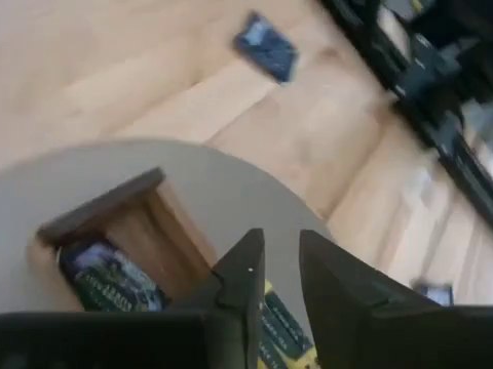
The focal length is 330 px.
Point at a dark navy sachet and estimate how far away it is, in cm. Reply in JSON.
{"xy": [262, 44], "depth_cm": 36.4}
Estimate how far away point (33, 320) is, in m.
0.03
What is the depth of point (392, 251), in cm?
38.0
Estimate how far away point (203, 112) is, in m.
0.30
